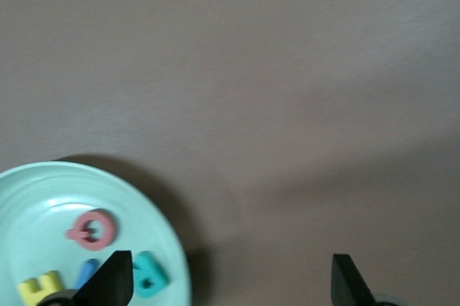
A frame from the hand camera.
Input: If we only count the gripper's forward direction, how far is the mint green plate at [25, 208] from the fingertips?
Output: In the pointing direction, the distance still to close between the jaws and the mint green plate at [25, 208] is 113 mm.
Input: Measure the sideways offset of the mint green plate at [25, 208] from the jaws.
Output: The left/right gap between the gripper fingers and the mint green plate at [25, 208] measures 179 mm left.
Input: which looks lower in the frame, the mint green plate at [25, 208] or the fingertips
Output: The fingertips are lower in the frame.
